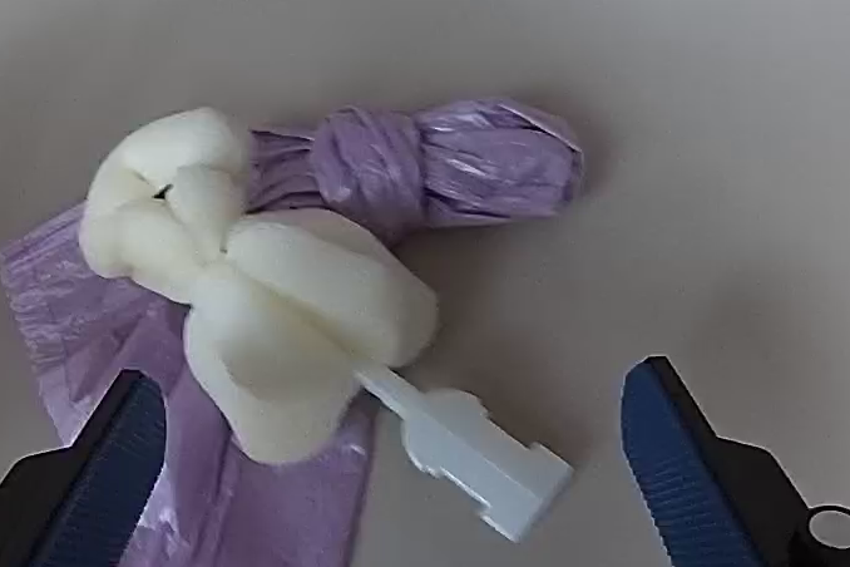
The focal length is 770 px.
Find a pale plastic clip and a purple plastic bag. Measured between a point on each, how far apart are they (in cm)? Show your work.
Pale plastic clip: pixel (479, 454), depth ≈ 13.4 cm
Purple plastic bag: pixel (266, 504), depth ≈ 14.0 cm
Gap across the image ≈ 4.3 cm
Depth gap = 14.0 - 13.4 = 0.6 cm
Straight-line distance = √(gap across the image² + depth gap²) = √(4.3² + 0.6²) = 4.3 cm
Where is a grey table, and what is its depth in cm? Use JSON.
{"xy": [642, 40], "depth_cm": 20.3}
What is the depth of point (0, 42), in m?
0.270
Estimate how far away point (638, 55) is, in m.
0.200
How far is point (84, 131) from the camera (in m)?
0.226
